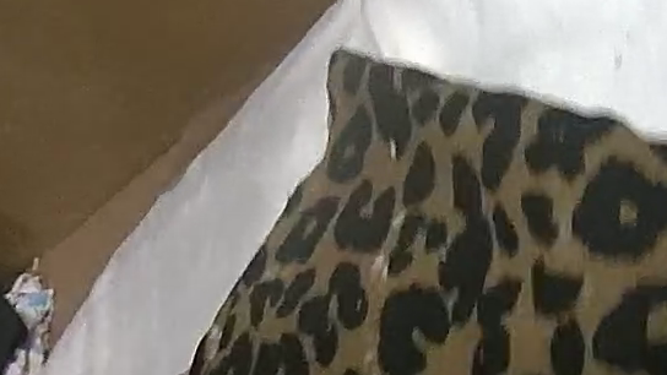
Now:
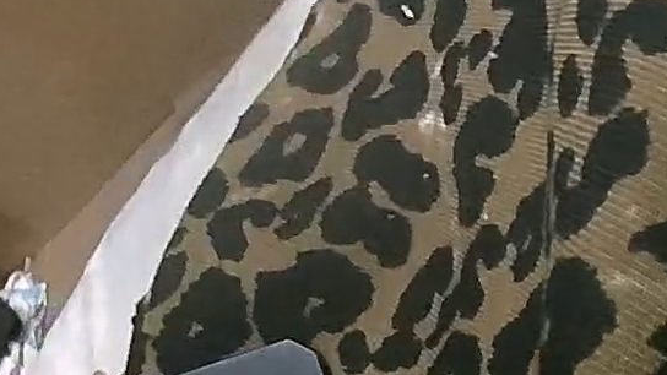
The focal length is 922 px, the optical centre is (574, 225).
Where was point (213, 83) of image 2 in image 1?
[220, 123]
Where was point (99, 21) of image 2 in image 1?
[106, 55]
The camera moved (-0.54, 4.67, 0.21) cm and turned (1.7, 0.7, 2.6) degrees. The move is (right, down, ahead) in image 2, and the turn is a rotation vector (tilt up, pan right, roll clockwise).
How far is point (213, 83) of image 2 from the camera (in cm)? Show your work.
Match in image 1: (220, 123)
Lens distortion: too large to triangulate
Estimated depth ≈ 52.4 cm
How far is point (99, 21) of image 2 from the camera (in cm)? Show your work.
Match in image 1: (106, 55)
Lens distortion: too large to triangulate
Estimated depth ≈ 47.6 cm
